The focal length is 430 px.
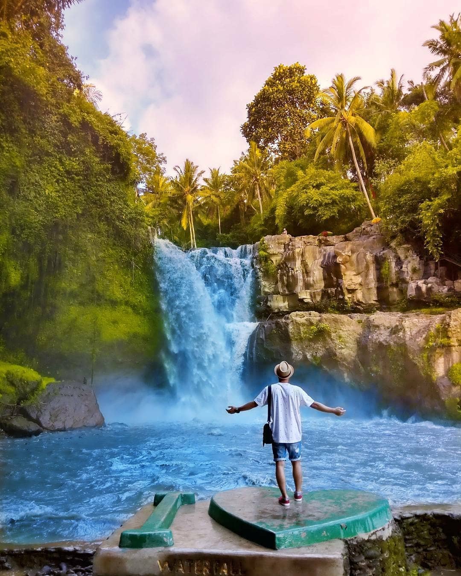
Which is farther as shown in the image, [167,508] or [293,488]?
[293,488]

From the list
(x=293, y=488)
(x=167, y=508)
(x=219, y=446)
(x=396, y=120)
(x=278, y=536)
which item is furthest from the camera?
(x=396, y=120)

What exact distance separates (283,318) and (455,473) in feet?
32.5

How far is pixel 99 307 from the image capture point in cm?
1681

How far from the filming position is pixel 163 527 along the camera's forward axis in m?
3.19

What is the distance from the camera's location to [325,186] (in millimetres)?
23000

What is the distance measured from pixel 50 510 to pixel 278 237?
1509 centimetres

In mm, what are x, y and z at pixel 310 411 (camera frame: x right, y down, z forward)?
(2968, 4542, 15898)

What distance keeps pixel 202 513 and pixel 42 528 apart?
8.86 feet

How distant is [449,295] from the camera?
47.4ft

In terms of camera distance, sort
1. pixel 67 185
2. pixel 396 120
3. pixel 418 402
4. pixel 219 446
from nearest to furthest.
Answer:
pixel 219 446 → pixel 418 402 → pixel 67 185 → pixel 396 120

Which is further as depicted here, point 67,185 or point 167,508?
point 67,185

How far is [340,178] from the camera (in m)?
23.9

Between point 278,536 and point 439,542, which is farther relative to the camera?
point 439,542

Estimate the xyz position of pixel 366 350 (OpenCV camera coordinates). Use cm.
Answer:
(463, 215, 1470)

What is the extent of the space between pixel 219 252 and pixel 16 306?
903 cm

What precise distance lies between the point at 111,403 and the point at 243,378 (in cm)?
537

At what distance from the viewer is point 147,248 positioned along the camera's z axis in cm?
1805

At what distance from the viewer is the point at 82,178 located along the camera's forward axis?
1603cm

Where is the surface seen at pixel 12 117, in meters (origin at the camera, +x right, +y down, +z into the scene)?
(-7.25, -5.69, 14.34)

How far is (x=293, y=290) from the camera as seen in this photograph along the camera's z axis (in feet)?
59.6

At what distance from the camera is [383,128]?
2706 centimetres

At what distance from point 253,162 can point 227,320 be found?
1782cm
